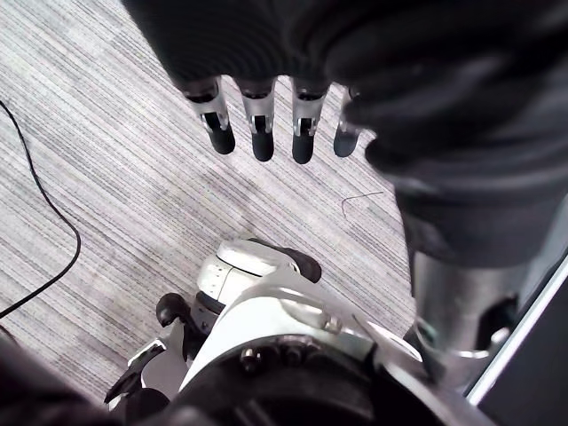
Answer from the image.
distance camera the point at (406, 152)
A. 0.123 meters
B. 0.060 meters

B

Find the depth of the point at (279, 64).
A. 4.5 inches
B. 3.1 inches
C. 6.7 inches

B

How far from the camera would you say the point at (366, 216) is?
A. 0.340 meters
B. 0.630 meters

B

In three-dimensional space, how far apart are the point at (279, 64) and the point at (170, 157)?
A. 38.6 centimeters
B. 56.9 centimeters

B

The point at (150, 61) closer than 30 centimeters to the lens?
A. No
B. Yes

A

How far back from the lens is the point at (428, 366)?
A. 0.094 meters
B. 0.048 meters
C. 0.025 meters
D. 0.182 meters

A

